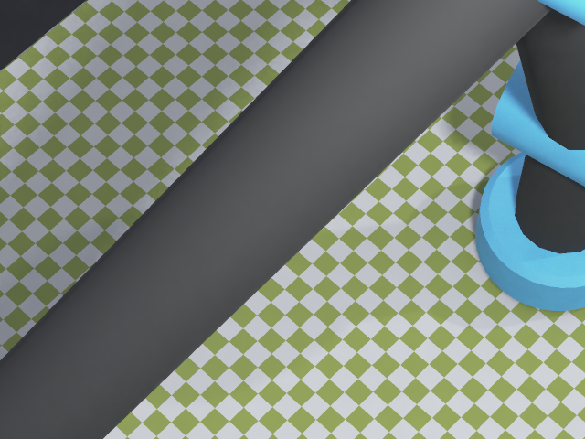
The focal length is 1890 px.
**Report the depth value at pixel (196, 47). [cm] No need to be exact. Use a full sentence.**
The z-distance from the camera to pixel (196, 47) is 103 centimetres.

**camera to pixel (281, 283) distance pls
[cm] No need to be exact. Use a full sentence.**
The distance between the camera and pixel (281, 283) comes out to 97 centimetres.

**How far does the camera sit from pixel (455, 110), in cm? No need to be exact. Use a full sentence.**
The picture puts pixel (455, 110) at a depth of 101 centimetres.

**Tell me which of pixel (92, 155) and pixel (165, 206) is more distant from the lens. Use a full sentence.**
Ranking pixel (92, 155) and pixel (165, 206) by depth, the farther comes out as pixel (92, 155).

**How far is it from pixel (92, 155) over to pixel (196, 47), in cm? No need to be exact. Use a full sentence.**
Measured in 3D, the distance from pixel (92, 155) to pixel (196, 47) is 9 centimetres.

**distance from camera to pixel (523, 209), in cm? No need to be exact. Use a full sentence.**
The camera depth at pixel (523, 209) is 93 centimetres.

**How far away does pixel (523, 224) sit from the point where this was shot, in cm? No need to be exact. Use a full sentence.**
Looking through the camera, pixel (523, 224) is about 93 centimetres away.

